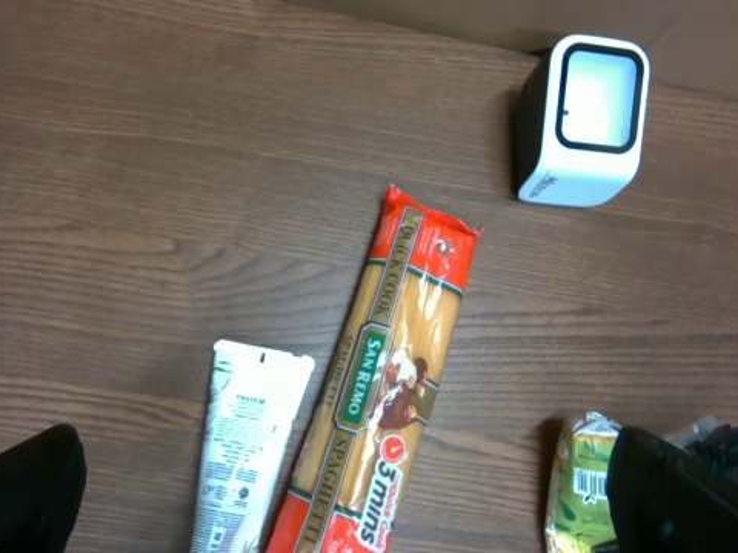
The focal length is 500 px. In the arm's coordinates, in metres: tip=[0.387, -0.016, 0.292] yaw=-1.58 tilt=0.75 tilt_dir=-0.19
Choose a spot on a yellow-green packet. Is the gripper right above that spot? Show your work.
Yellow-green packet: pixel (577, 516)
Where the gripper would land: (275, 428)
Offset right in the picture ≈ 0.223 m
Offset up in the picture ≈ -0.062 m
Picture right, in the arm's axes = (cos(yaw), sin(yaw)) = (cos(-1.58), sin(-1.58)) = (-0.009, -1.000)
Picture up, in the arm's axes = (-sin(yaw), cos(yaw)) = (1.000, -0.009)
Move = offset right * picture right + offset up * picture up = 0.223 * (-0.009, -1.000) + (-0.062) * (1.000, -0.009) = (-0.064, -0.222) m
Target = tip + move = (0.387, -0.016) + (-0.064, -0.222) = (0.323, -0.238) m
Distance to move = sqrt((-0.064)^2 + (-0.222)^2) = 0.231 m
Lined up (within 0.02 m)? 0.231 >= 0.02, so no
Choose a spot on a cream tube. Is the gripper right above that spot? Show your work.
Cream tube: pixel (260, 377)
Where the gripper would land: (275, 428)
Offset right in the picture ≈ -0.011 m
Offset up in the picture ≈ 0.036 m
Picture right, in the arm's axes = (cos(yaw), sin(yaw)) = (cos(-1.58), sin(-1.58)) = (-0.009, -1.000)
Picture up, in the arm's axes = (-sin(yaw), cos(yaw)) = (1.000, -0.009)
Move = offset right * picture right + offset up * picture up = -0.011 * (-0.009, -1.000) + 0.036 * (1.000, -0.009) = (0.036, 0.011) m
Target = tip + move = (0.387, -0.016) + (0.036, 0.011) = (0.423, -0.005) m
Distance to move = sqrt(0.036^2 + 0.011^2) = 0.038 m
Lined up (within 0.02 m)? 0.038 >= 0.02, so no
